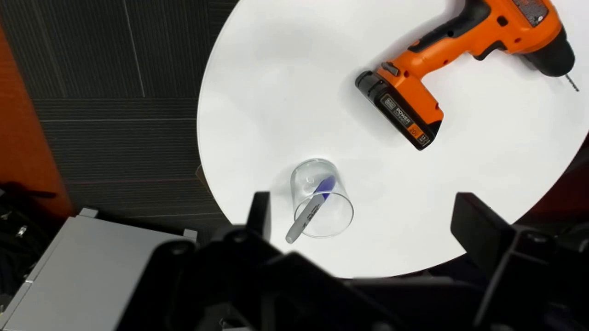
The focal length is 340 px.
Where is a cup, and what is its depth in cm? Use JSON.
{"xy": [324, 208], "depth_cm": 49.5}
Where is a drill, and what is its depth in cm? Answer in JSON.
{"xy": [514, 26], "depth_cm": 38.1}
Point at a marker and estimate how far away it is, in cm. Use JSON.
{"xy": [328, 183], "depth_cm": 48.2}
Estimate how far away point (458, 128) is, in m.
0.51
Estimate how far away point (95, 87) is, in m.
1.07
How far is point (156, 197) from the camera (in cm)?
132.9
